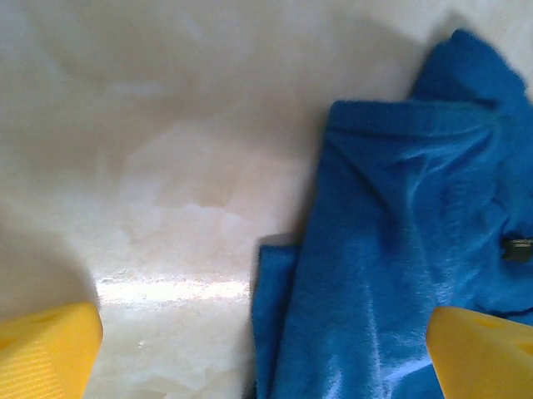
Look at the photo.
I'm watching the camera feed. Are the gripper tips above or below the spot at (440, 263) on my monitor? Below.
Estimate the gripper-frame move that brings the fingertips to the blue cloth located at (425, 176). Right: 5.8 cm / up: 2.9 cm / forward: 4.1 cm.
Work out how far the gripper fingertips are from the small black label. Approx. 15.1 cm.
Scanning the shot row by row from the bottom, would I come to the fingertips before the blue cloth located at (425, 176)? Yes.
